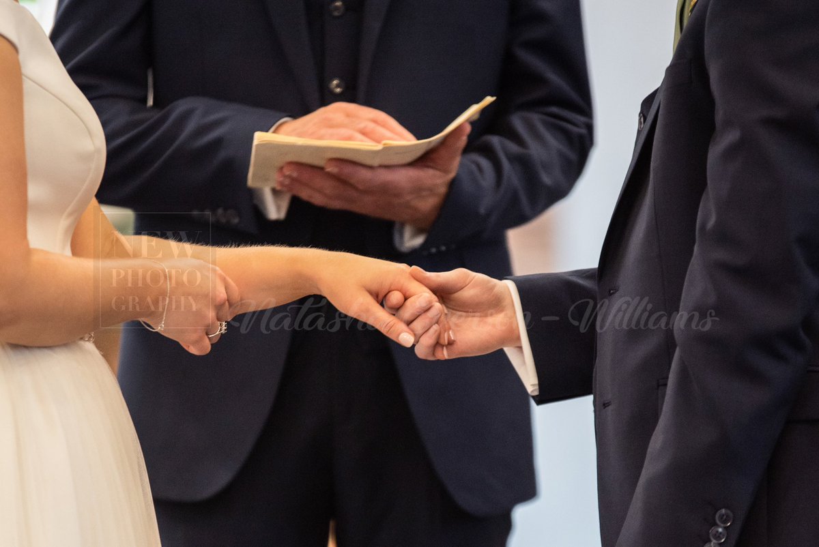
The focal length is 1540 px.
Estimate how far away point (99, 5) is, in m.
1.68
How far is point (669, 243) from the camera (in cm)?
132.3
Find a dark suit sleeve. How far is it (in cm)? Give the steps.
Pixel: (560, 330)
Edges: (557, 274), (565, 397)
Size in pixels = sqrt((565 - 557)**2 + (397 - 274)**2) = 123 px
True size ~ 12.3 cm
Distance = focal length * true size / size in pixels = 1540 * 12.3 / 123 = 154.0 cm
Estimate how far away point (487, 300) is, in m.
1.58
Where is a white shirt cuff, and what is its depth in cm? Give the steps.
Pixel: (524, 349)
Edges: (511, 281), (532, 396)
Size in pixels = sqrt((532 - 511)**2 + (396 - 281)**2) = 117 px
True size ~ 11.8 cm
Distance = focal length * true size / size in pixels = 1540 * 11.8 / 117 = 155.3 cm
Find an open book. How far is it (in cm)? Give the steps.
Pixel: (351, 151)
Edges: (252, 163), (493, 99)
Size in pixels = sqrt((493 - 252)**2 + (163 - 99)**2) = 249 px
True size ~ 25.2 cm
Distance = focal length * true size / size in pixels = 1540 * 25.2 / 249 = 155.9 cm
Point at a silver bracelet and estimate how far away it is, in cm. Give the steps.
Pixel: (166, 301)
Edges: (155, 331), (167, 268)
Size in pixels = sqrt((167 - 155)**2 + (331 - 268)**2) = 64 px
True size ~ 5.9 cm
Distance = focal length * true size / size in pixels = 1540 * 5.9 / 64 = 142.0 cm
